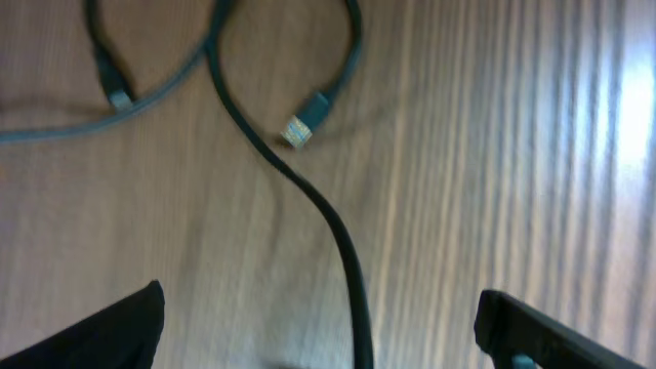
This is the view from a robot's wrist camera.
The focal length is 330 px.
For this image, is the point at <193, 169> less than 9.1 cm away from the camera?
no
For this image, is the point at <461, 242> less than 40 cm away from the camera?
yes
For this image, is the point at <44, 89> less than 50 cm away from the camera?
yes
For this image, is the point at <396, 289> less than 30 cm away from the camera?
yes
